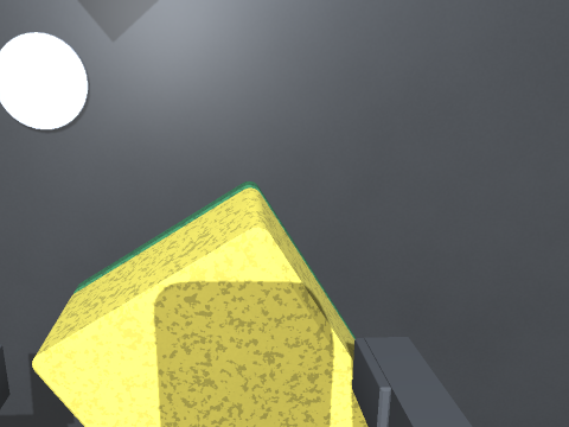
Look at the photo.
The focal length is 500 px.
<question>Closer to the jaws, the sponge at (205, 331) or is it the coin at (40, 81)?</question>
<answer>sponge</answer>
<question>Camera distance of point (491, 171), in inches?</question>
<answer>5.5</answer>
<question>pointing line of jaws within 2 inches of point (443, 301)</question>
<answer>No</answer>
